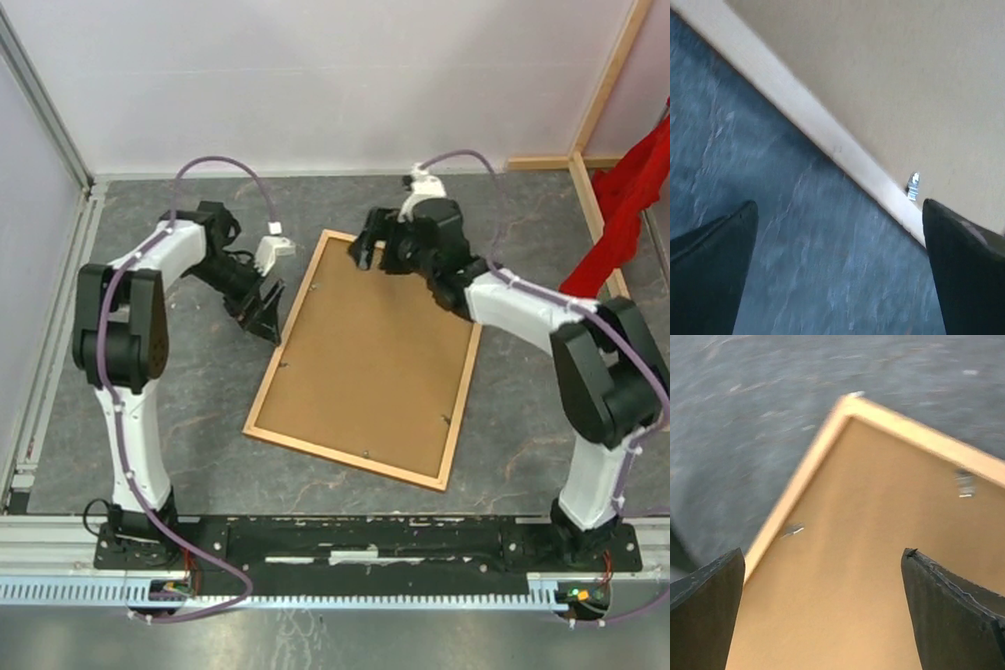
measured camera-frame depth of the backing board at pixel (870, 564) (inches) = 10.4
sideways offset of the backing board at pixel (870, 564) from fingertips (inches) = right 1.5
